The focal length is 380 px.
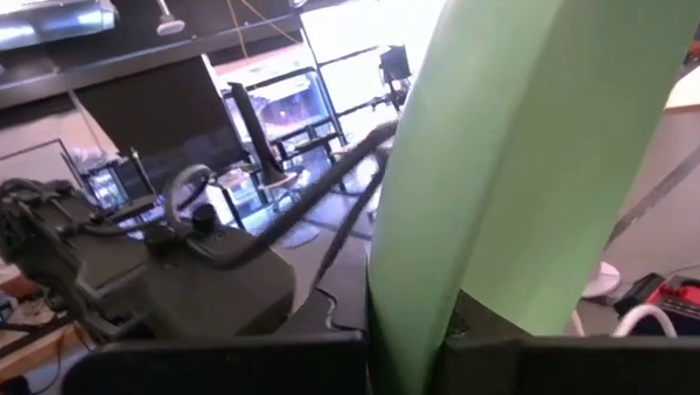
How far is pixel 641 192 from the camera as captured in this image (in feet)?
7.699

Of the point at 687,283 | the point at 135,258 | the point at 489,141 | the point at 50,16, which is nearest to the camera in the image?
the point at 489,141

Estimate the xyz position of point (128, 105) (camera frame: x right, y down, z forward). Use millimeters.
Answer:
(-2062, -854, 3544)

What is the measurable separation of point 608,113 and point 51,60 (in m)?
4.479

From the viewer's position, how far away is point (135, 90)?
3.546 meters

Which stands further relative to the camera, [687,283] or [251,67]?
[251,67]

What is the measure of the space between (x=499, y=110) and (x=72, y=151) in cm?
434.7

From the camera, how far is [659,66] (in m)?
0.157

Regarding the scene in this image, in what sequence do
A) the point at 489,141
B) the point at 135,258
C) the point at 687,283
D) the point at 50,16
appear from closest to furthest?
the point at 489,141 < the point at 135,258 < the point at 687,283 < the point at 50,16

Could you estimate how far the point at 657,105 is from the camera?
16.8 cm

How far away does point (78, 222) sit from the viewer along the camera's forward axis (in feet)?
0.978

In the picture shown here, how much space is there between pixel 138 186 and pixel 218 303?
11.904ft

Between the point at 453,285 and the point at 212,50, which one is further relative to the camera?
the point at 212,50

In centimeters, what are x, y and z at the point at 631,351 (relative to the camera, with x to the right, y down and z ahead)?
(2.6, 1.4, 3.5)

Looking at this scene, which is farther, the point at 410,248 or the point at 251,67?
the point at 251,67

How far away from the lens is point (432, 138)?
6.2cm

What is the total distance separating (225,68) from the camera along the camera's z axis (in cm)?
385.3

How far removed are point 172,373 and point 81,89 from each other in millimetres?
4294

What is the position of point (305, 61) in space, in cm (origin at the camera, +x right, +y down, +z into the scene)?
(-48.0, -145.5, 405.6)

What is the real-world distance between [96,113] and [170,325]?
4095mm

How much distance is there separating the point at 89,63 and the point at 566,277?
4362mm

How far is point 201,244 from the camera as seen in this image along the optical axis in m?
0.186

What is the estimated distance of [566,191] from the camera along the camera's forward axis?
6.45 inches
